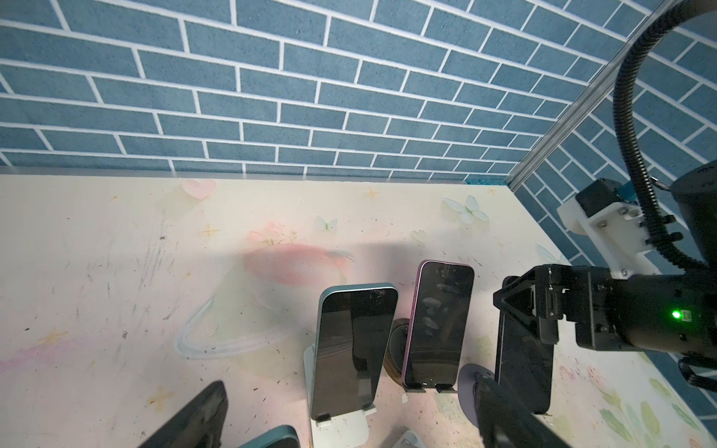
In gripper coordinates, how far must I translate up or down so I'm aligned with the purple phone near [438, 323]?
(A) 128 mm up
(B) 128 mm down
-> B
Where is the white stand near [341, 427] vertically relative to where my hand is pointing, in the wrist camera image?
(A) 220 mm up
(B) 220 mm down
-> B
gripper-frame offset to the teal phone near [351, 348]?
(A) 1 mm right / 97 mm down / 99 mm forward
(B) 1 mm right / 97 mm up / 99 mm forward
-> A
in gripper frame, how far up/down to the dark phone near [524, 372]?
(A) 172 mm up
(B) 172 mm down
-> B
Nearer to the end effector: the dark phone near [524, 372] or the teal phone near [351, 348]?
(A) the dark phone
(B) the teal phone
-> B
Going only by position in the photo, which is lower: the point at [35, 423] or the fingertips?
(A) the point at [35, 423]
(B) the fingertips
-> A
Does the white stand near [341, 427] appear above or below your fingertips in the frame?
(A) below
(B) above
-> A
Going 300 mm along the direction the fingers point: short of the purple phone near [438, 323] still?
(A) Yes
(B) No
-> B
